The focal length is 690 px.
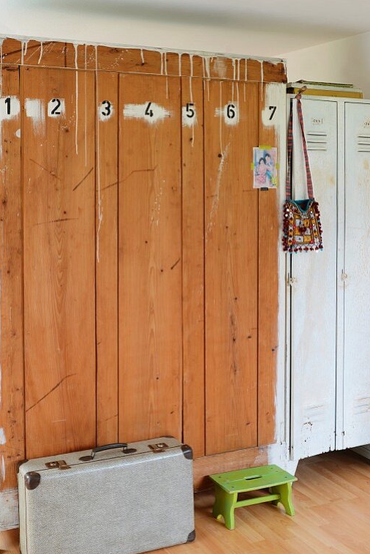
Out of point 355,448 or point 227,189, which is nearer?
point 227,189

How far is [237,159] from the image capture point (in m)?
3.36

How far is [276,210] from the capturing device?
3483mm

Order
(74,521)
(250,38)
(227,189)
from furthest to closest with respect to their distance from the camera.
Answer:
1. (250,38)
2. (227,189)
3. (74,521)

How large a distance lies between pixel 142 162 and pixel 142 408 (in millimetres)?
1149

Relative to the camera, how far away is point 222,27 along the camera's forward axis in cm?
376

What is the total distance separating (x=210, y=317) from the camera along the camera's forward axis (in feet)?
11.1

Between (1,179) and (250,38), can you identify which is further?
(250,38)

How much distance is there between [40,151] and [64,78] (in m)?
0.34

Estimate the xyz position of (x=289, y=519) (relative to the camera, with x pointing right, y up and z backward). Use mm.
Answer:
(497, -1155, -3346)

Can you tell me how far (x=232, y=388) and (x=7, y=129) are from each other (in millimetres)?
1649

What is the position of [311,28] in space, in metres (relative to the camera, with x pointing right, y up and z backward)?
(0.71, 1.39, -3.84)

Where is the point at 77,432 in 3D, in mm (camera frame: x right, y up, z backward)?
(-487, -698, -3110)

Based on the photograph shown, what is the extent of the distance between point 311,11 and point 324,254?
4.05 feet

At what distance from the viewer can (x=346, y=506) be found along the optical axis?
3.49 m

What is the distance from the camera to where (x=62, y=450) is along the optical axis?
3079 millimetres

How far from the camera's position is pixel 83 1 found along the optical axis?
3.19 m

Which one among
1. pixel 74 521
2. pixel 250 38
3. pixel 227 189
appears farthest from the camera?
pixel 250 38

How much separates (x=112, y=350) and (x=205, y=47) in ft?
7.18

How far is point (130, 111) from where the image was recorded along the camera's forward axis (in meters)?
3.09

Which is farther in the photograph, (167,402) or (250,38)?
(250,38)

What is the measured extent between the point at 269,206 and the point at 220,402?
3.29 feet

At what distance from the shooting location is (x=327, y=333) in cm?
370
